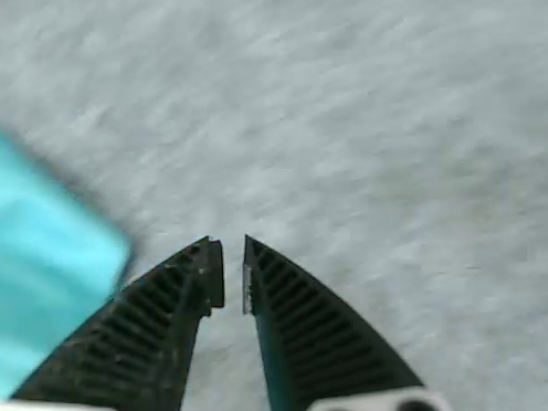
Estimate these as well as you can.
In camera coordinates, pixel (159, 25) has a depth of 16.0 cm.
The photo places pixel (30, 308) at a depth of 18.0 cm.
The distance from the camera to pixel (255, 109) comes out to 17.3 cm.
Of pixel (412, 407) and pixel (190, 333), the one with the larger depth is pixel (190, 333).
From where the picture was taken, pixel (243, 398) is about 22.4 cm away.
Pixel (496, 318) lies at a distance from pixel (190, 333) of about 15.3 cm.
Pixel (496, 318) is at a depth of 21.4 cm.
